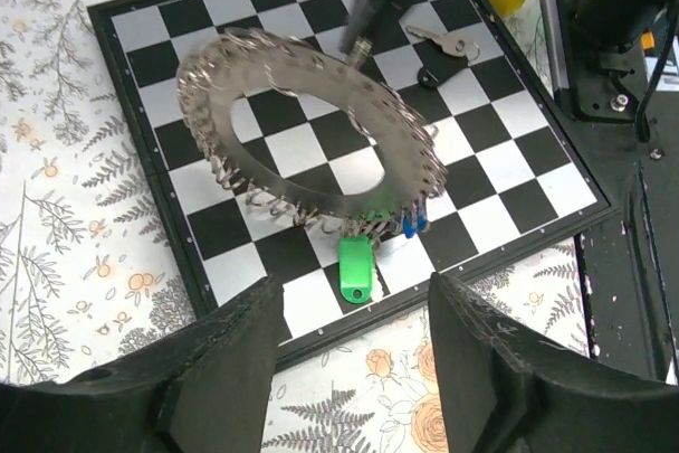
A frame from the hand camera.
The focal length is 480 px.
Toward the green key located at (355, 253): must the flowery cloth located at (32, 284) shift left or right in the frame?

right

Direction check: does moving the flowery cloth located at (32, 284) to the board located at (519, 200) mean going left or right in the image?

right

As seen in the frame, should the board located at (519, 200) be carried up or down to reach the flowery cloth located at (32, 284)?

down

